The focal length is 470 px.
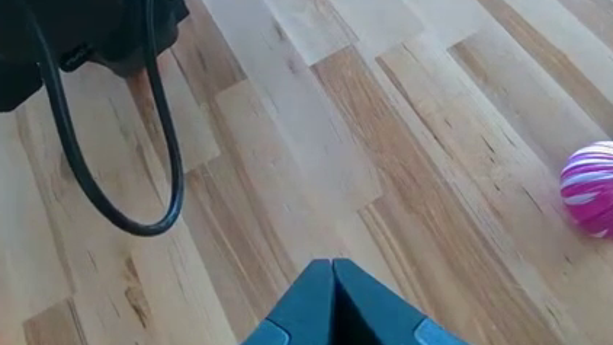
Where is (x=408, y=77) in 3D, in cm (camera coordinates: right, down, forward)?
(7.3, -6.7, 34.4)

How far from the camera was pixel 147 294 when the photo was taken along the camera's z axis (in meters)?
0.306

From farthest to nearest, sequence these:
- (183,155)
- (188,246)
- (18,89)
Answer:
(183,155) > (188,246) > (18,89)

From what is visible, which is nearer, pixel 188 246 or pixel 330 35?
pixel 188 246

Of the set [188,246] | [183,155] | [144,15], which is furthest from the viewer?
[183,155]

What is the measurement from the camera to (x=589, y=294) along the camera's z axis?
26.7cm

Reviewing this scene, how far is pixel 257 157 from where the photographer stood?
1.101 ft

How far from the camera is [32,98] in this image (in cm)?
39.0

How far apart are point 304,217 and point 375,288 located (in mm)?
225

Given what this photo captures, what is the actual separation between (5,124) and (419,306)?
0.355 meters

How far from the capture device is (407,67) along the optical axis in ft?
1.143

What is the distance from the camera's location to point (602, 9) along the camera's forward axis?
0.344 metres

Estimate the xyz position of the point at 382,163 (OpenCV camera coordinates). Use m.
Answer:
(0.050, -0.005, 0.319)

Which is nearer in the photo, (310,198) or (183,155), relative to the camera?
(310,198)

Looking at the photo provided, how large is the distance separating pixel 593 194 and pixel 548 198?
1.43 inches

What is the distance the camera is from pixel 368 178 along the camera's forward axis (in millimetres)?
317

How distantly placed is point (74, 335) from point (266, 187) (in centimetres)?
16.2

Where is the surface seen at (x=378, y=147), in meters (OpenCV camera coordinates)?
(0.048, -0.016, 0.325)

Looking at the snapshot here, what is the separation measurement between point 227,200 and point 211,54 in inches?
5.06

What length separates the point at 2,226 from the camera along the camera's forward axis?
1.127 ft

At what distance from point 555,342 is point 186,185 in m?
0.250

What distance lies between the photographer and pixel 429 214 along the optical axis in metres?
0.300
